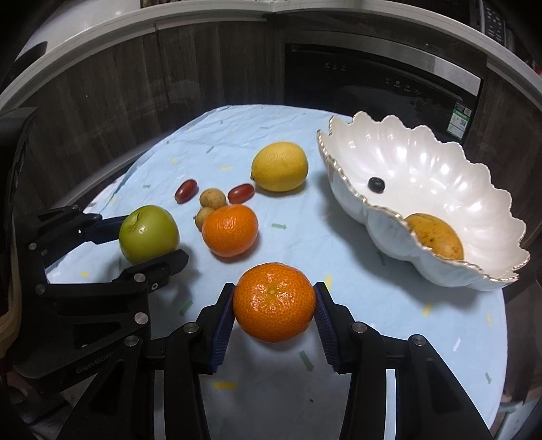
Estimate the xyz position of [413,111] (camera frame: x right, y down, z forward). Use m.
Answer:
(0.340, -0.299, 0.361)

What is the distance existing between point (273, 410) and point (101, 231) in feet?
0.563

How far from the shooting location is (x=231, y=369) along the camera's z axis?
116 millimetres

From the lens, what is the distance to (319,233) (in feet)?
0.633

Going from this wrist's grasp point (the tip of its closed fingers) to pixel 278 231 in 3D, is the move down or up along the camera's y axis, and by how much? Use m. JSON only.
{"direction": "up", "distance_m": 0.038}

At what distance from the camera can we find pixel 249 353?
125 mm

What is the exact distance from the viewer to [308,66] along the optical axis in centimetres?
48.6

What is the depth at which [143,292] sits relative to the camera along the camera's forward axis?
0.091 meters

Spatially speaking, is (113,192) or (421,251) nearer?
(421,251)

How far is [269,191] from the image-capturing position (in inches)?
9.12

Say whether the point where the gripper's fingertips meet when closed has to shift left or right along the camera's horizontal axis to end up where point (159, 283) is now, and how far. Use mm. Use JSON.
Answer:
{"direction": "left", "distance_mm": 71}

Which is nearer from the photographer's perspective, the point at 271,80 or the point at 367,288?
the point at 367,288

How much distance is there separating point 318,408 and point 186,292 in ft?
0.432

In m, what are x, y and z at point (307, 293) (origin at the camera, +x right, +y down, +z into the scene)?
(0.017, 0.030, 0.101)

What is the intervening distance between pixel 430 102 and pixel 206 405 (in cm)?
62.2

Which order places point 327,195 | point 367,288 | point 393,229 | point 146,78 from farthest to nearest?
point 146,78
point 327,195
point 367,288
point 393,229

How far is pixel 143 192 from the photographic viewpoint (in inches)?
9.20

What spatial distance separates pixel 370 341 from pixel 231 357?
0.320 feet

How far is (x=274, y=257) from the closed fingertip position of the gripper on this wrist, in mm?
50

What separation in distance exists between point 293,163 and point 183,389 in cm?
19.8

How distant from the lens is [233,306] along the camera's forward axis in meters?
0.102

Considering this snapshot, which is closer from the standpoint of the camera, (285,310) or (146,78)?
(285,310)

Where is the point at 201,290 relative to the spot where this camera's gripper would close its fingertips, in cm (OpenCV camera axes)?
(-5.9, 1.0, 2.5)

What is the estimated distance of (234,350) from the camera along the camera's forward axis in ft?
0.411

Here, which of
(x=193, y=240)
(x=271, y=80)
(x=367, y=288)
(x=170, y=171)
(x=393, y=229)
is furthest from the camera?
(x=271, y=80)

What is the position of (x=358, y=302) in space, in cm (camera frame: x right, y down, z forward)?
(6.6, 5.5, 14.7)

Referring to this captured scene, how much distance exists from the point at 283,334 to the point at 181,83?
614 millimetres
